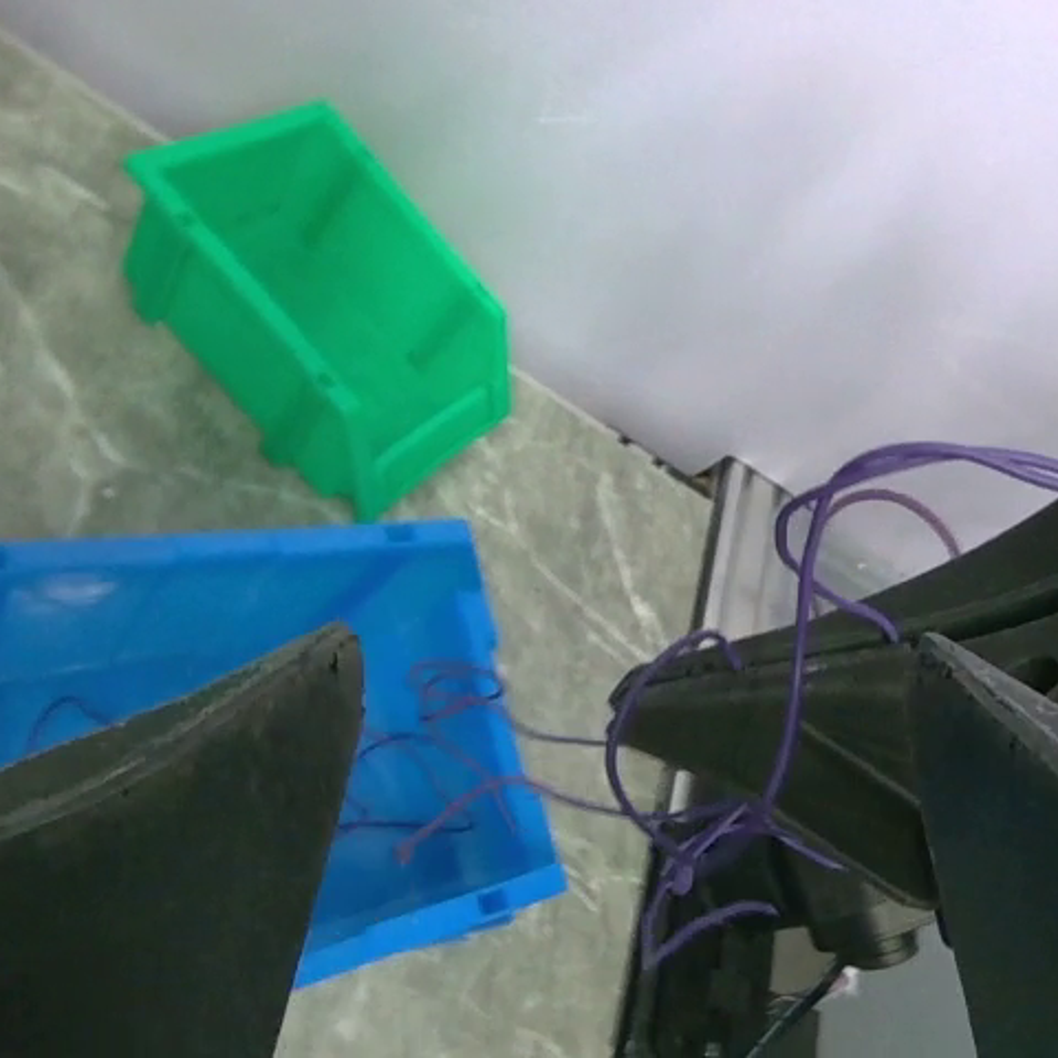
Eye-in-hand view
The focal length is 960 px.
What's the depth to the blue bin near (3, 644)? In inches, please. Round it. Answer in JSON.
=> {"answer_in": 13}
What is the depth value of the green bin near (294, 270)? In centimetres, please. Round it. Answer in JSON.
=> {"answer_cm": 52}
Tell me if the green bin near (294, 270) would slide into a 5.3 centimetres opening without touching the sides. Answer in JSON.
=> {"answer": false}
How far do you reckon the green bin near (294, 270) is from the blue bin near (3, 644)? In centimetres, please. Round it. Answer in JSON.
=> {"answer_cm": 27}
